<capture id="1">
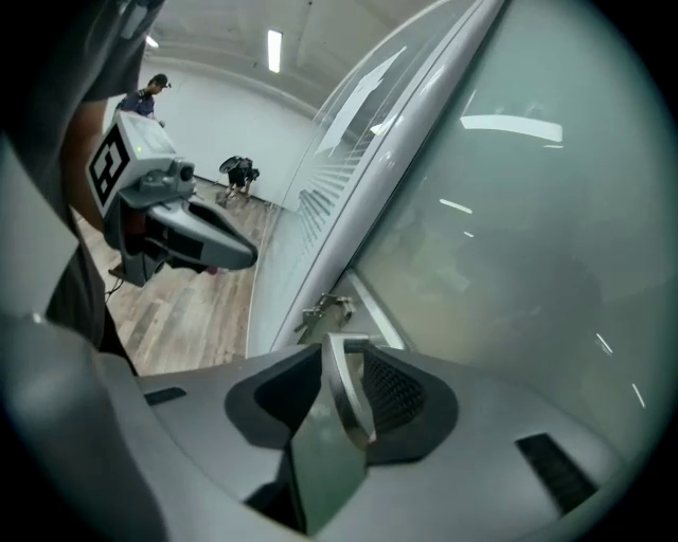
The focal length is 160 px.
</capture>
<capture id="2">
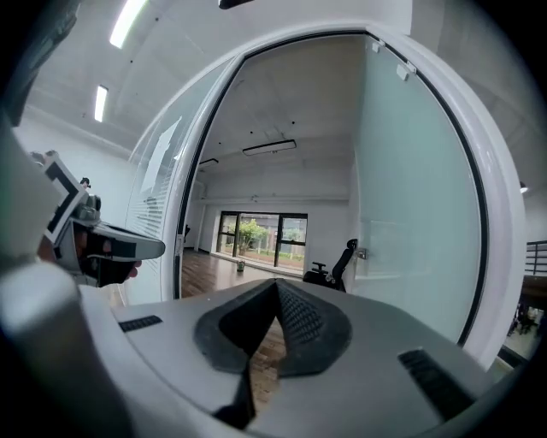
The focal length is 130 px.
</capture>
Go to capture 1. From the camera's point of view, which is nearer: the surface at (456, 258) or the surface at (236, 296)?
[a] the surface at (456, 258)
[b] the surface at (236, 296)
[a] the surface at (456, 258)
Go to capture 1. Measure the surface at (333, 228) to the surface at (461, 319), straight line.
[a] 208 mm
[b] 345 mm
[a] 208 mm
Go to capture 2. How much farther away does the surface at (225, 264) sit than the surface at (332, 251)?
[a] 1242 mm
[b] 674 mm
[b] 674 mm
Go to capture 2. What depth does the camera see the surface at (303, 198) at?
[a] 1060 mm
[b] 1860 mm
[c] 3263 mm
[c] 3263 mm
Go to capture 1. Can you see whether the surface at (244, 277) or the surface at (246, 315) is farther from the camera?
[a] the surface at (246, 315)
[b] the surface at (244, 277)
[b] the surface at (244, 277)
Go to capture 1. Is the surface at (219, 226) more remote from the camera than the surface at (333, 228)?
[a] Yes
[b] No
[b] No
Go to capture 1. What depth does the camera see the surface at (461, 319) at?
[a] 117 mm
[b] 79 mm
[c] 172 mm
[a] 117 mm
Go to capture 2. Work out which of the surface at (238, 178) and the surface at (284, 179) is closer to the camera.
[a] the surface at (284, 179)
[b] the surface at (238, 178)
[a] the surface at (284, 179)
